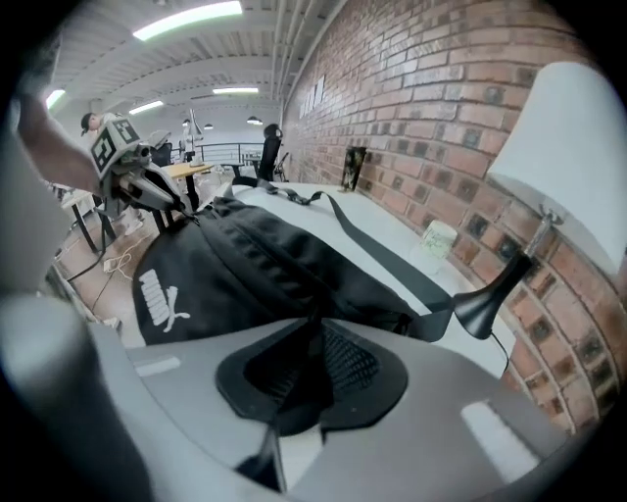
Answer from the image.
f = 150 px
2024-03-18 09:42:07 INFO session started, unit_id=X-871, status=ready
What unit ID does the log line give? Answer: The unit ID is X-871.
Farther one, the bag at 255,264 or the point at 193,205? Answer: the point at 193,205
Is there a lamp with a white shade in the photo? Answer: Yes, there is a lamp with a white shade on the right.
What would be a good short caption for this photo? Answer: Black Puma bag on a white table
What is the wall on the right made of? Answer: Bricks
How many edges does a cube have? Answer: 12 edges
